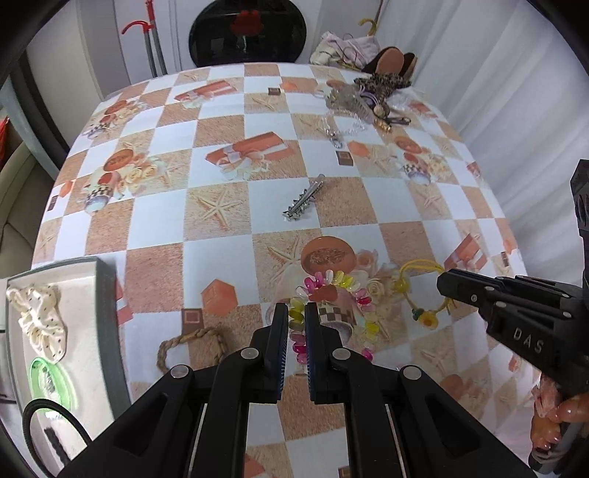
How far do you reckon the silver hair clip at pixel (304,199) is from the checked tablecloth at pixel (221,235)? 9.0 centimetres
How far do you reckon the surface at (231,361) is from the surface at (418,209)? 26.7 centimetres
How far do you reckon the surface at (122,234) is from the grey tray at pixel (106,316)? 9.0 centimetres
How far do you reckon the surface at (145,261) is from the surface at (278,281)? 12.9 centimetres
